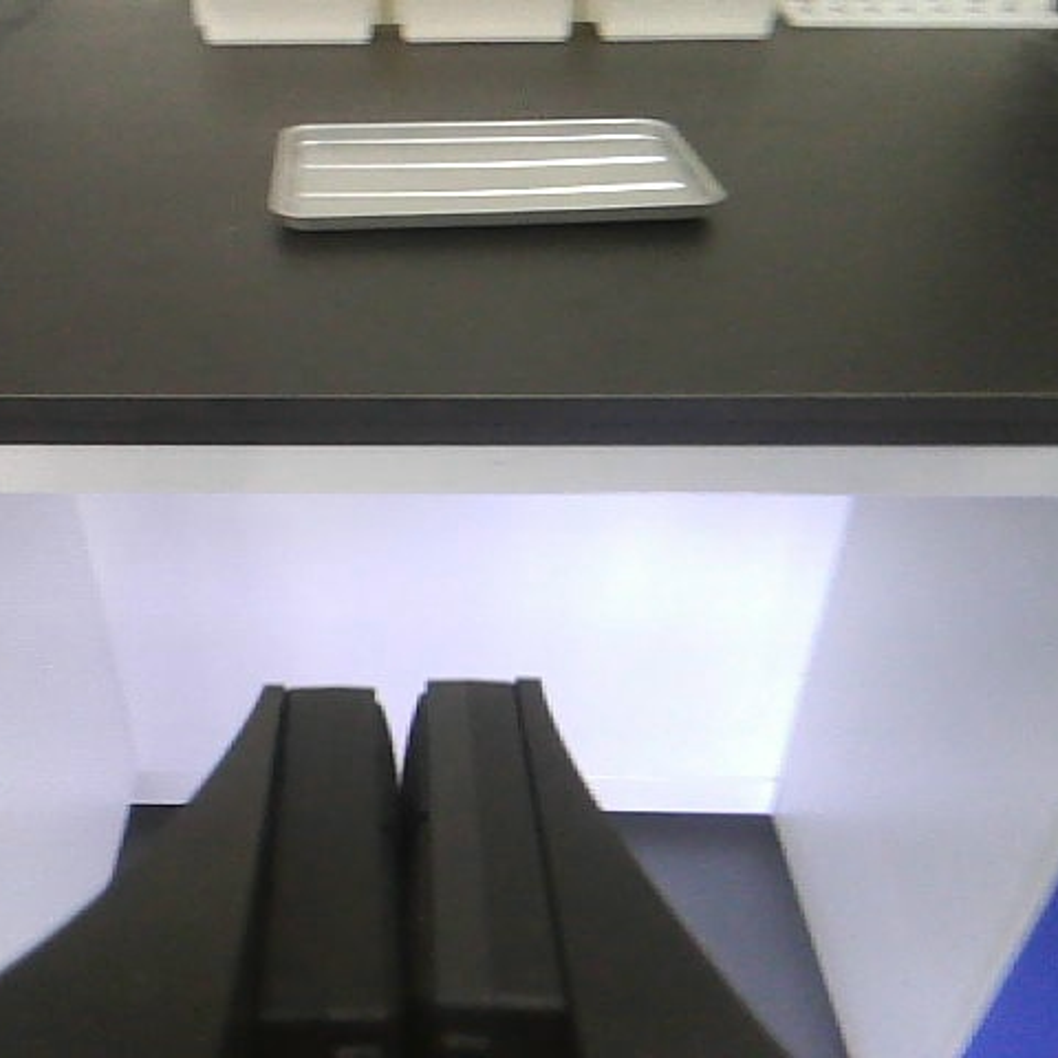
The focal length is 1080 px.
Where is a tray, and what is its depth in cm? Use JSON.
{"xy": [492, 173], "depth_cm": 61.9}
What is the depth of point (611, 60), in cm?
81.7
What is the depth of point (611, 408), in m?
0.432
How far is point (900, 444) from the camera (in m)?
0.435
